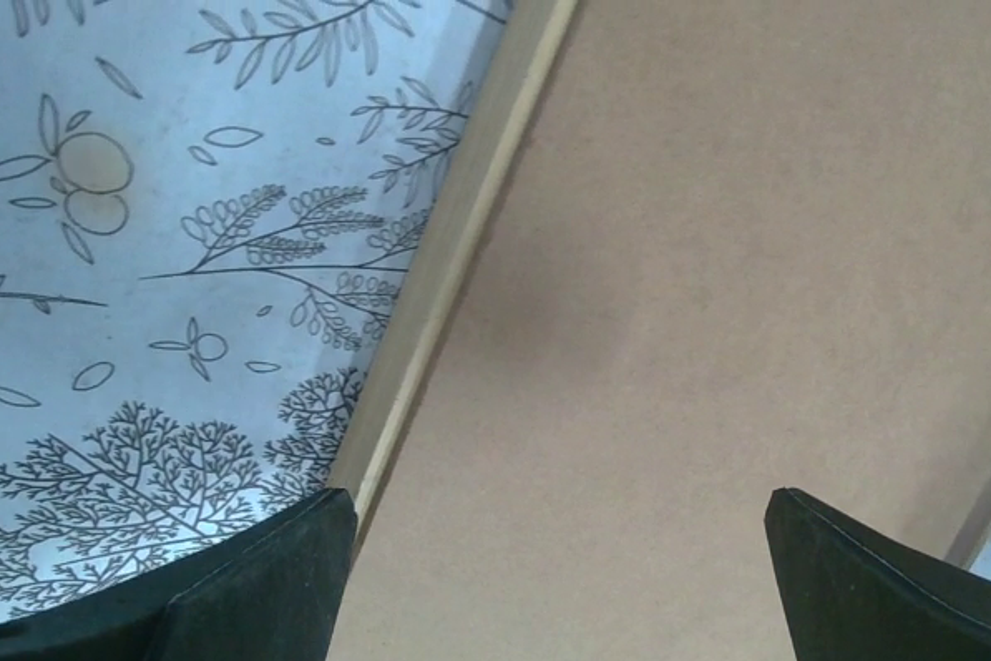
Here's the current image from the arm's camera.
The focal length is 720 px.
The distance separating the brown board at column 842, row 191 from the fingertips is 5.2 in.
